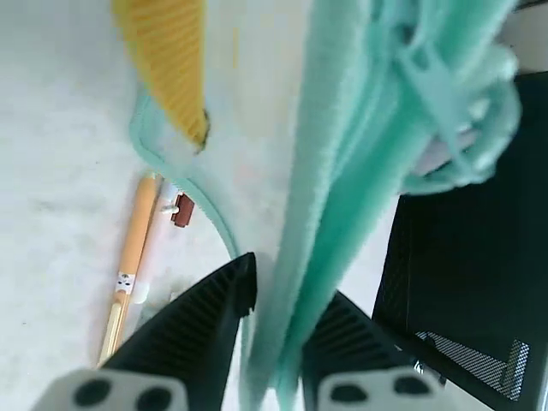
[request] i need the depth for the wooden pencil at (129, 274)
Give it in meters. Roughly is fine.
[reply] Approximately 0.25 m
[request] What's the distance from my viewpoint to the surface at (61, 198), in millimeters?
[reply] Approximately 215 mm
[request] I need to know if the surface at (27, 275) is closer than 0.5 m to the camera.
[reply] Yes
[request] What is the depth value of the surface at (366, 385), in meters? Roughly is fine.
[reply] Approximately 0.07 m
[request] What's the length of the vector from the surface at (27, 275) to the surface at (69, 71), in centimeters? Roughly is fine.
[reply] Approximately 11 cm
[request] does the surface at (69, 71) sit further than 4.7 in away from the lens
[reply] Yes
